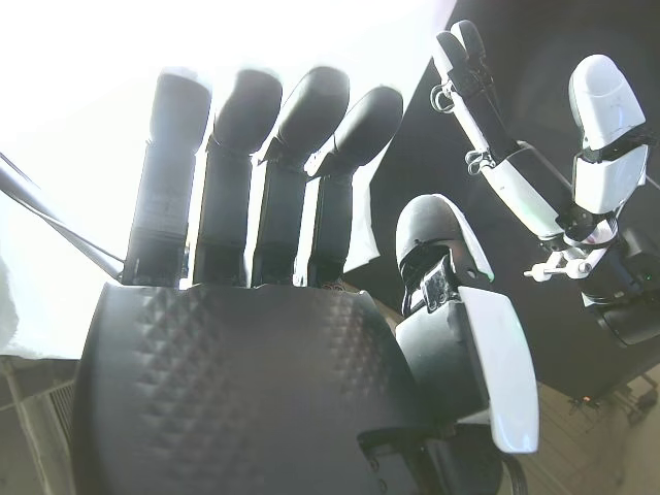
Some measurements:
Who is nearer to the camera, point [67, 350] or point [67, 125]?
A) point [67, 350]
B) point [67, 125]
B) point [67, 125]
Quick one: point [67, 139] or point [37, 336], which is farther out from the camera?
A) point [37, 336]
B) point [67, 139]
A) point [37, 336]
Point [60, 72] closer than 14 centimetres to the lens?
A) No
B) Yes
A) No
